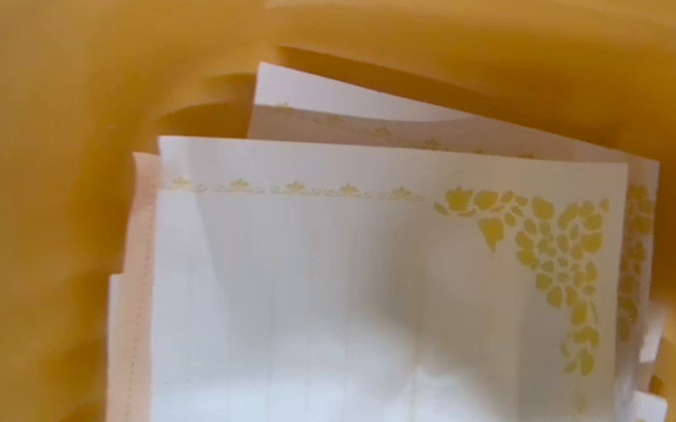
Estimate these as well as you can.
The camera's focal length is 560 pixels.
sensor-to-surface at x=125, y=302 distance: 0.14 meters
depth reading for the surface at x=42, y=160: 0.12 meters
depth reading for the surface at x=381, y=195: 0.12 meters
